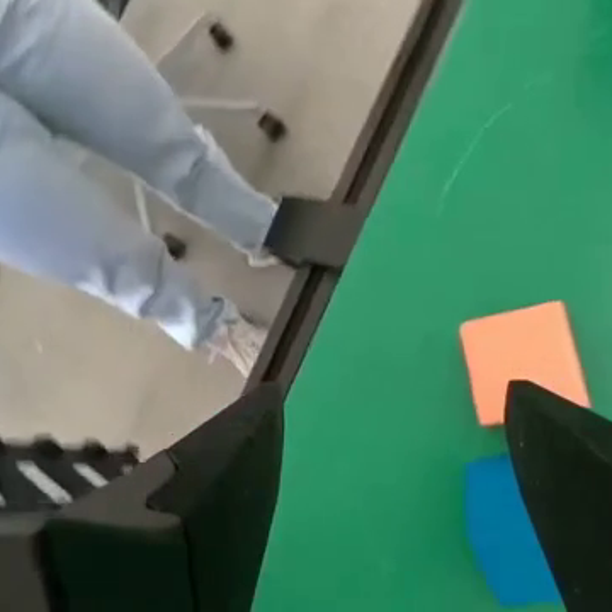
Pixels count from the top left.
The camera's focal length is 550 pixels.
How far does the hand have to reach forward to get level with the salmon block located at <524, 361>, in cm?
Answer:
4.8cm along the approach axis.
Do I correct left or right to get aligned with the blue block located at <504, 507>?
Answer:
Right, that's it.
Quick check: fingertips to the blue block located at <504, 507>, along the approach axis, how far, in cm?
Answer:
About 2.6cm.
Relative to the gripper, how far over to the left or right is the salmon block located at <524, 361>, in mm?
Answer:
About 43mm right.
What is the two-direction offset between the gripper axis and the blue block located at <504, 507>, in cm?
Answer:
You'd move 3.5cm right and 4.8cm down.
